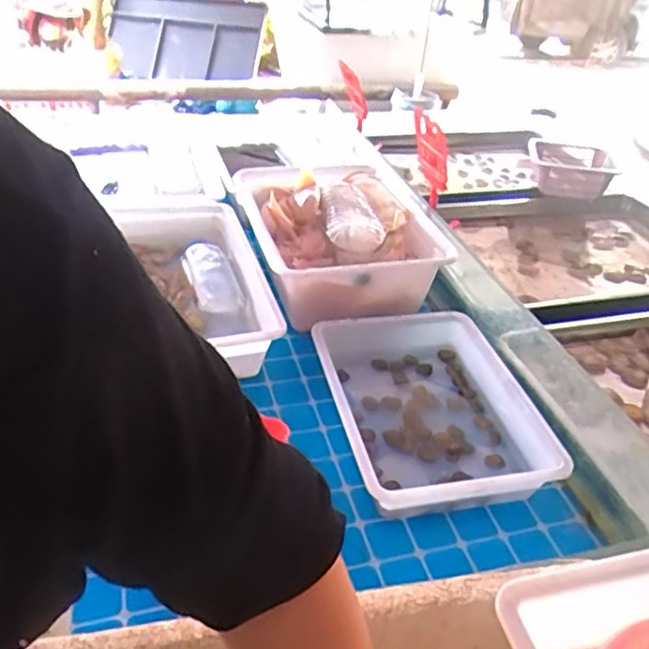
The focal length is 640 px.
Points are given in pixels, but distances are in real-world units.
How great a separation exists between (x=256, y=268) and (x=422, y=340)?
0.299 metres

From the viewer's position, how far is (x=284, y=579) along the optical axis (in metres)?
0.326

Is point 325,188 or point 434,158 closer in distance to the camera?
point 434,158

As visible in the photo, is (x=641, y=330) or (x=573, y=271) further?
(x=573, y=271)

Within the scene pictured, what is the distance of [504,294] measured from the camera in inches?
39.46

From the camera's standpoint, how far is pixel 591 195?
1.439 m

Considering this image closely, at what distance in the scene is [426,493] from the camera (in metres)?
0.711

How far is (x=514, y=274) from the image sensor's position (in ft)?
4.132

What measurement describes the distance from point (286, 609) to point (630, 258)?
1.166 meters

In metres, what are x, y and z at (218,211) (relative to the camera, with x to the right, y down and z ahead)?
(-0.202, -0.214, 1.215)

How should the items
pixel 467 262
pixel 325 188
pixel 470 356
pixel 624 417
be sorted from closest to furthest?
pixel 624 417
pixel 470 356
pixel 467 262
pixel 325 188

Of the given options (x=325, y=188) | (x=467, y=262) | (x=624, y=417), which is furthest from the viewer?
(x=325, y=188)

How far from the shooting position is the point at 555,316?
1.055m

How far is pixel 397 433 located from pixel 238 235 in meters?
0.493

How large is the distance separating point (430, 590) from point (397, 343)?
53.9 centimetres

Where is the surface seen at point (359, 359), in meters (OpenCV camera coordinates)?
(0.054, 0.054, 0.979)

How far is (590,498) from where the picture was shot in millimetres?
776

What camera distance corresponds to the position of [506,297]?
0.994 metres

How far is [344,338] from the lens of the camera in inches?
38.81

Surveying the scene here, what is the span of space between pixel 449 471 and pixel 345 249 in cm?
39.7

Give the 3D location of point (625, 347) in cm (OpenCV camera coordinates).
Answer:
(48.8, 3.7, 104.1)

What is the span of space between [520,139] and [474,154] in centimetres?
12.6
